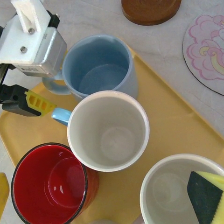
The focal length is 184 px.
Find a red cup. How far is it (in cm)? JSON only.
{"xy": [48, 184], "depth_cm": 26.9}
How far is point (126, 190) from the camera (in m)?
0.255
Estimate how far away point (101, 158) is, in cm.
25.1
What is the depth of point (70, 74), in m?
0.255
